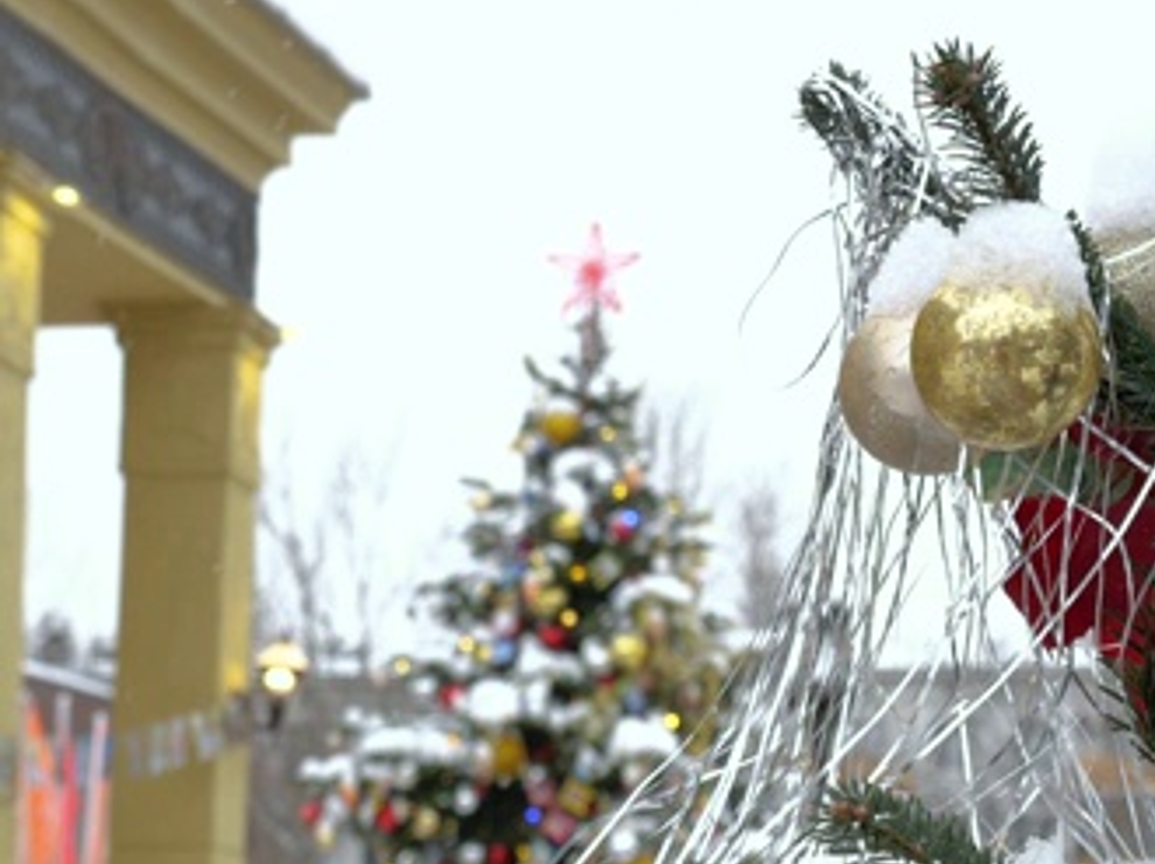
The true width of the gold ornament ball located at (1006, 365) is 7 cm.
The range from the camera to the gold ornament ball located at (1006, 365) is 156 cm.
